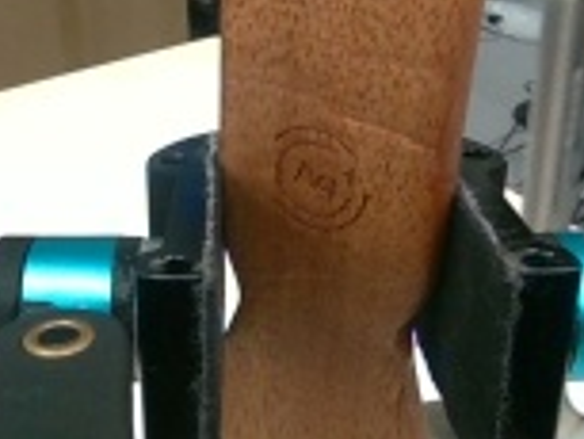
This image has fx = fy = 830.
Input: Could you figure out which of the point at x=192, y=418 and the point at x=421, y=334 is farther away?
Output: the point at x=421, y=334
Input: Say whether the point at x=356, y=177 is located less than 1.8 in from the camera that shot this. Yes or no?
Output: no
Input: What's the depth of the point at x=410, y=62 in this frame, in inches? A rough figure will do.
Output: 3 in or so.
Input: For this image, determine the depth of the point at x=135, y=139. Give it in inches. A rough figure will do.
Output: About 27 in from the camera.
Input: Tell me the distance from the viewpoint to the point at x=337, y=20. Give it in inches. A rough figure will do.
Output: 3 in, roughly.
